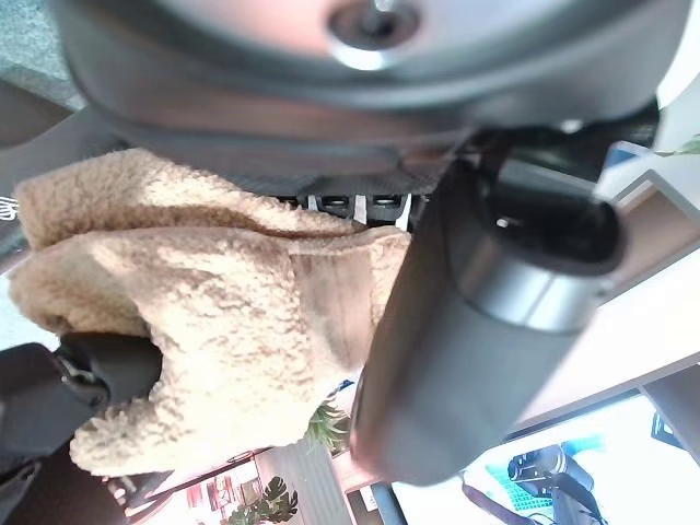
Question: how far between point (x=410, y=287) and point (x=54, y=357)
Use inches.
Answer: About 4.5 in

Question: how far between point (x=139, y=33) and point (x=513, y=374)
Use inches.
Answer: About 3.0 in

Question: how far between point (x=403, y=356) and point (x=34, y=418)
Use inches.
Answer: About 4.4 in

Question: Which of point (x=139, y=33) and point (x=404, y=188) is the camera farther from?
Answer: Point (x=404, y=188)

